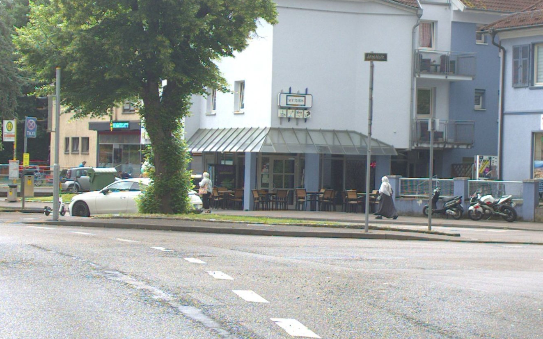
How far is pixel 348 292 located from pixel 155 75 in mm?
22185

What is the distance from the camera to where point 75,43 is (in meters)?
38.5

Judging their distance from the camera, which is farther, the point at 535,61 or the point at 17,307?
the point at 535,61

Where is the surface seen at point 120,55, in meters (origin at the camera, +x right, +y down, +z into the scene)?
(-4.10, -3.09, 38.27)

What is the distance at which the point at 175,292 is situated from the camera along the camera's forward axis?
16.5 metres

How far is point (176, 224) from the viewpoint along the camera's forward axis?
33.9 meters

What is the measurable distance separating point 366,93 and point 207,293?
42.4 metres

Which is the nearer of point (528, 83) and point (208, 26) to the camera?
point (208, 26)

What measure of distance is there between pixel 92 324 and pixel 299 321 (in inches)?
82.1

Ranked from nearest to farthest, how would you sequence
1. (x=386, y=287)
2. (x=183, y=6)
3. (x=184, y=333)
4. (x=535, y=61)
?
(x=184, y=333), (x=386, y=287), (x=183, y=6), (x=535, y=61)

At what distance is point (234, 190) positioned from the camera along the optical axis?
60293mm

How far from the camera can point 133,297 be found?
1570cm

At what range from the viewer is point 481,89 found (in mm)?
61099

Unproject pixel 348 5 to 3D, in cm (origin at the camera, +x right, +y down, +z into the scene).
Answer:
(315, -667, 5754)

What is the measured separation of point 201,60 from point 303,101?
59.0ft

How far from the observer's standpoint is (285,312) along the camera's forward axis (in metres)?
14.5

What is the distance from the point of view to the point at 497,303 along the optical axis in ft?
54.3

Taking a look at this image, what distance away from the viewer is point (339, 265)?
73.5 feet

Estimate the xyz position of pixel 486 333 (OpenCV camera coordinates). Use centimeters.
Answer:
(204, 155, 1336)

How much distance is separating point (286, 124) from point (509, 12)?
11.4 m

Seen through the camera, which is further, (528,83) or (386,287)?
(528,83)

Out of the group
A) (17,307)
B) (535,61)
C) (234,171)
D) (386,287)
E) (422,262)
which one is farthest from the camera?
(234,171)

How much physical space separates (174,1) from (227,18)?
1.51m
